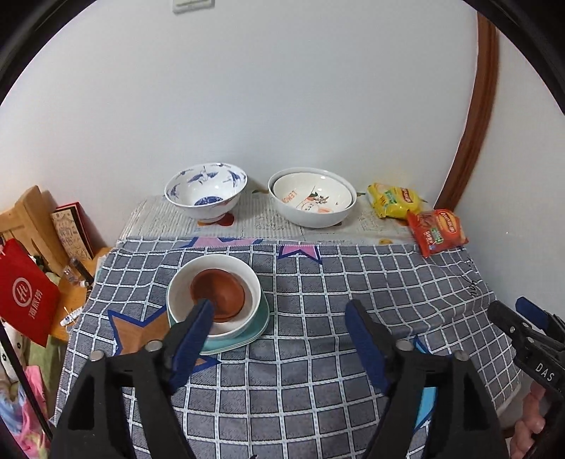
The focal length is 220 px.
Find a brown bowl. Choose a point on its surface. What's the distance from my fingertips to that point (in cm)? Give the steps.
Where the fingertips would meet: at (278, 302), depth ≈ 13.1 cm
Brown bowl: at (218, 294), depth ≈ 27.8 cm
Ahead = object depth - fingertip depth = 27.8 - 13.1 = 14.7 cm
Right of the fingertips ≈ -8.1 cm
Down from the fingertips ≈ 3.0 cm
Straight-line distance = √(ahead² + right² + down²) = √(14.7² + (-8.1)² + 3.0²) = 17.0 cm
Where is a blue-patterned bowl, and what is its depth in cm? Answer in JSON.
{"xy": [206, 191], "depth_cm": 49.6}
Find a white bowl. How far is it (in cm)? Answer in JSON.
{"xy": [183, 285], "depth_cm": 26.9}
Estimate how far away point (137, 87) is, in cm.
32.0
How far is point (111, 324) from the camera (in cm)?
24.8
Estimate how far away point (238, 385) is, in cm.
23.5
